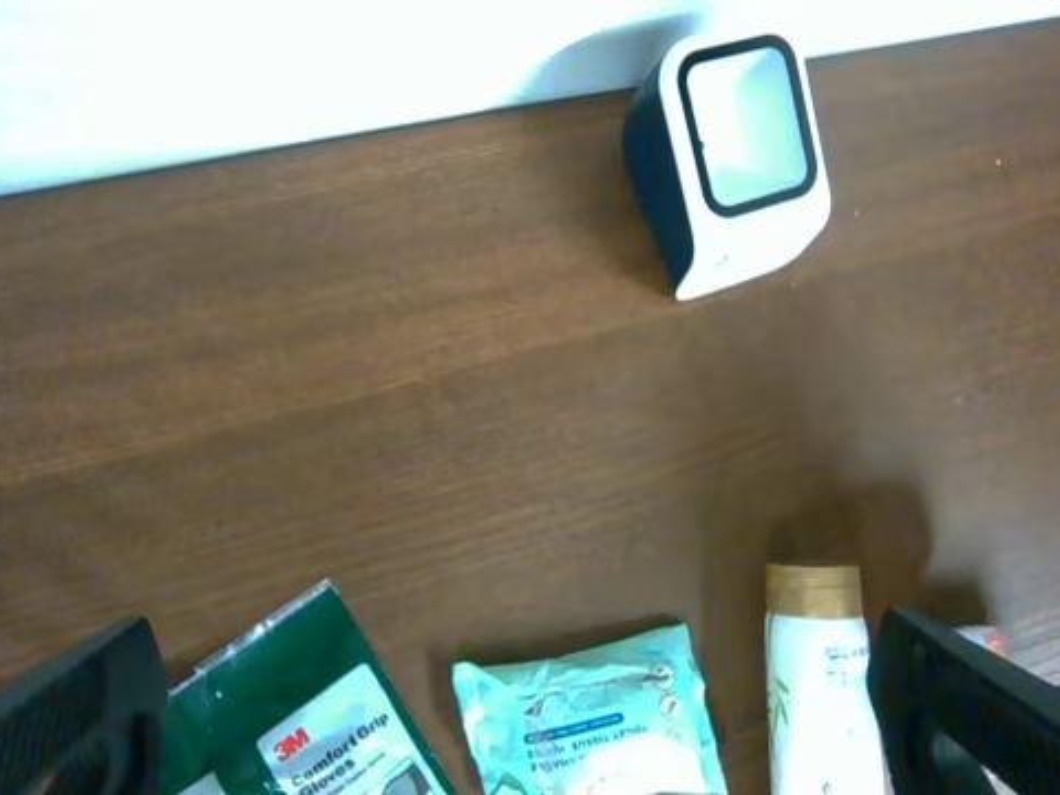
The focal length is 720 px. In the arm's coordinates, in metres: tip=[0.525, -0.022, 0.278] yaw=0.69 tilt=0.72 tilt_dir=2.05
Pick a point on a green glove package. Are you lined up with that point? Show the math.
Green glove package: at (285, 725)
Going straight down, the gripper lands at: (416, 593)
Error right in the picture ≈ -0.058 m
Error up in the picture ≈ -0.060 m
Picture right, in the arm's axes = (cos(yaw), sin(yaw)) = (cos(0.69), sin(0.69)) = (0.771, 0.637)
Picture up, in the arm's axes = (-sin(yaw), cos(yaw)) = (-0.637, 0.771)
Move = error right · picture right + error up · picture up = -0.058 · (0.771, 0.637) + (-0.060) · (-0.637, 0.771) = (-0.006, -0.083) m
New position = tip + move = (0.525, -0.022) + (-0.006, -0.083) = (0.519, -0.105) m
Distance to move = √((-0.006)² + (-0.083)²) = 0.083 m
Lined up (within 0.02 m)? 0.083 ≥ 0.02, so no
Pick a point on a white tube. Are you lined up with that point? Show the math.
White tube: at (824, 743)
Going straight down, the gripper lands at: (416, 593)
Error right in the picture ≈ 0.204 m
Error up in the picture ≈ -0.071 m
Picture right, in the arm's axes = (cos(yaw), sin(yaw)) = (cos(0.69), sin(0.69)) = (0.771, 0.637)
Picture up, in the arm's axes = (-sin(yaw), cos(yaw)) = (-0.637, 0.771)
Move = error right · picture right + error up · picture up = 0.204 · (0.771, 0.637) + (-0.071) · (-0.637, 0.771) = (0.203, 0.075) m
New position = tip + move = (0.525, -0.022) + (0.203, 0.075) = (0.728, 0.053) m
Distance to move = √(0.203² + 0.075²) = 0.216 m
Lined up (within 0.02 m)? 0.216 ≥ 0.02, so no
